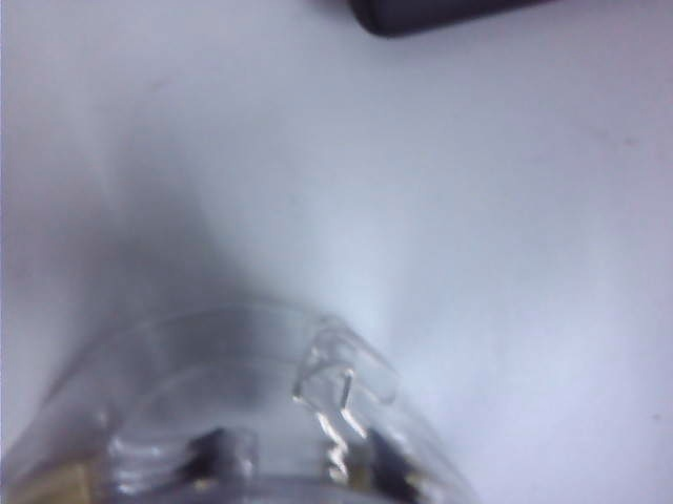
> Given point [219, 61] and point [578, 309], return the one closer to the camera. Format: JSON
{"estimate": "point [219, 61]"}
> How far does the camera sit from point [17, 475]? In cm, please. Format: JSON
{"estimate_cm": 10.3}
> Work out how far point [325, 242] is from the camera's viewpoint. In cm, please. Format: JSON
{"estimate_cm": 10.9}
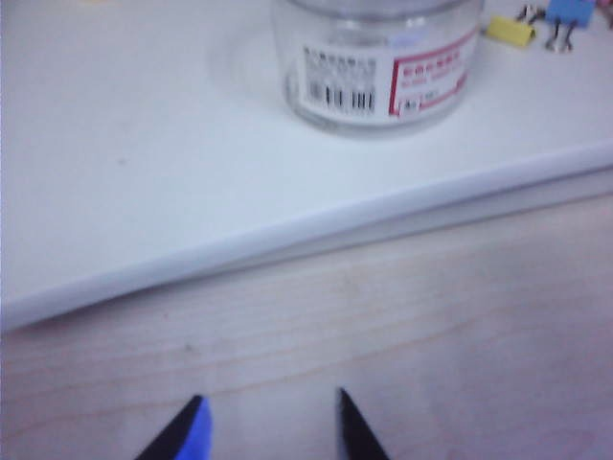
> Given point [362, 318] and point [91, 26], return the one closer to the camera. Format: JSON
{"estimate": "point [362, 318]"}
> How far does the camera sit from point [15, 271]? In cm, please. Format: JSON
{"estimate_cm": 17.2}
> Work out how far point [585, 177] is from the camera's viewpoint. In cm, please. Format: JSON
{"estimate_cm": 22.4}
